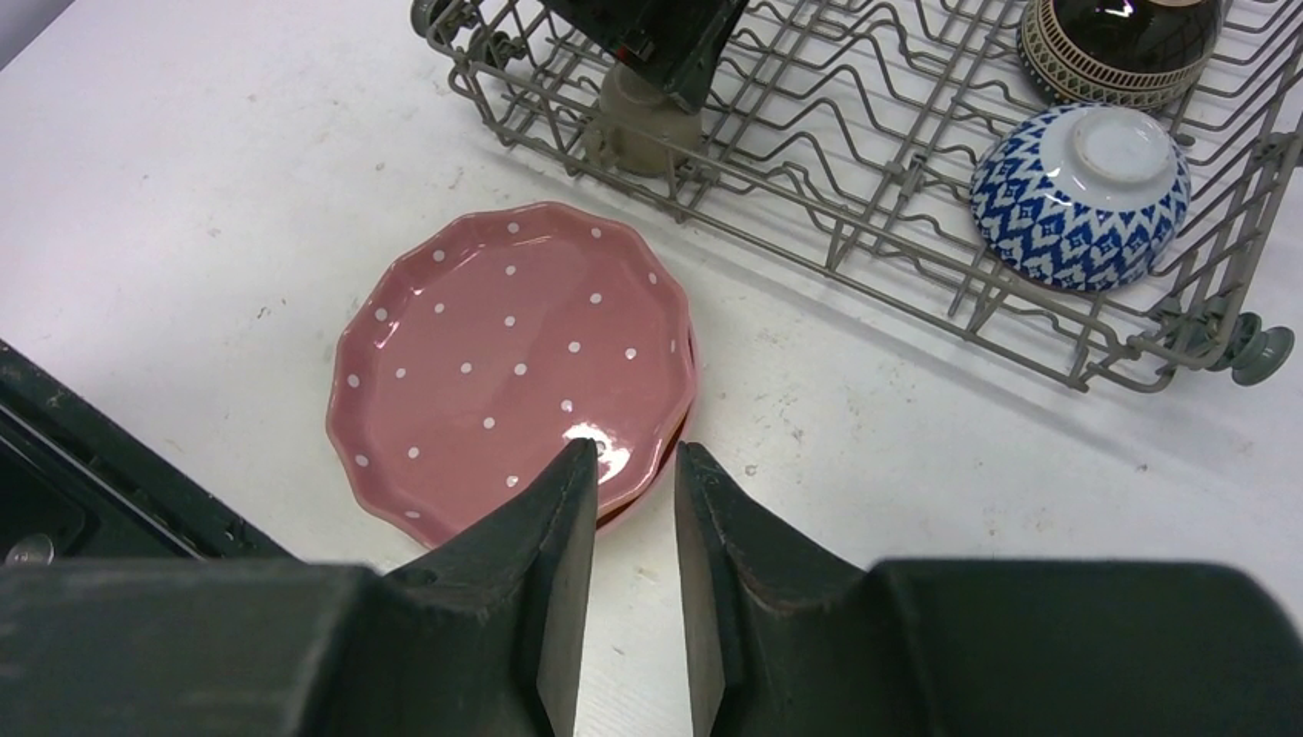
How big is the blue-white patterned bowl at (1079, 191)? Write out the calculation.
Physical size ≈ 10.7 cm
Edge pixels: (1022, 124), (1146, 270)
Size in pixels = √((1146 - 1022)² + (270 - 124)²) = 192 px
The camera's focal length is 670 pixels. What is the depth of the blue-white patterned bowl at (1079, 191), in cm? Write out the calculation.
Distance from the camera = focal length × physical size / size in pixels = 670 × 10.7 / 192 = 37.3 cm
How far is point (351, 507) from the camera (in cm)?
39.3
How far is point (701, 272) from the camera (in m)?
0.422
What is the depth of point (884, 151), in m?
0.438
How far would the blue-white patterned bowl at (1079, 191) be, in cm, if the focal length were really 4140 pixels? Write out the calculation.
Distance from the camera = focal length × physical size / size in pixels = 4140 × 10.7 / 192 = 230.7 cm
